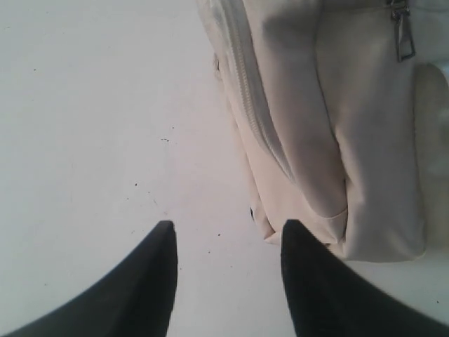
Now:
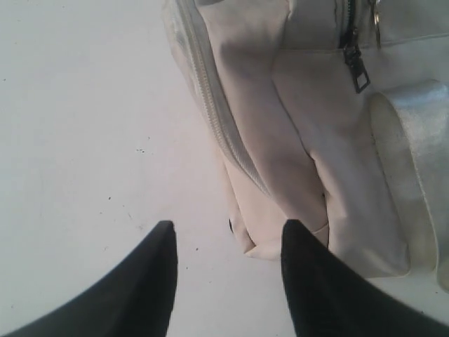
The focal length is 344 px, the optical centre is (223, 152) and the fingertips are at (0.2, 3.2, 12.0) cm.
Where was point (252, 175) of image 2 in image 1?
[278, 158]
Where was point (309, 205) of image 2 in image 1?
[329, 190]
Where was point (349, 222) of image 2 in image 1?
[366, 208]
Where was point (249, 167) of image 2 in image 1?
[277, 149]
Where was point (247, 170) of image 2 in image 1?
[274, 152]
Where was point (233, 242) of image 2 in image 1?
[254, 228]
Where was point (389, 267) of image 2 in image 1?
[406, 248]
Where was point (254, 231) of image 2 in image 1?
[273, 218]
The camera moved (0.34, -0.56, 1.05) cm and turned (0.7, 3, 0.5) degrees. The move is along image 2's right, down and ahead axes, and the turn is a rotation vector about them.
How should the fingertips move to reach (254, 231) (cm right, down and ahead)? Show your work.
Match in image 1: (273, 218)
Lens distortion: small
Without the rotation = (273, 218) rotated by (-0.7, -3, -0.5) degrees = (255, 222)
Shift in y = 222 - 231 = -9 px, too small to triangulate
Estimated depth ≈ 30.0 cm
Right of the camera = (x - centre x) · depth / focal length = (254 - 223) · 30.0 / 344 = 2.7 cm
Down from the camera = (y - centre y) · depth / focal length = (231 - 152) · 30.0 / 344 = 6.9 cm
Offset = (right, down, depth) - fingertips = (2.7, 6.9, 30.0) - (0.2, 3.2, 12.0) = (2.5, 3.7, 18.0) cm
Would the fingertips close on that exact spot? no
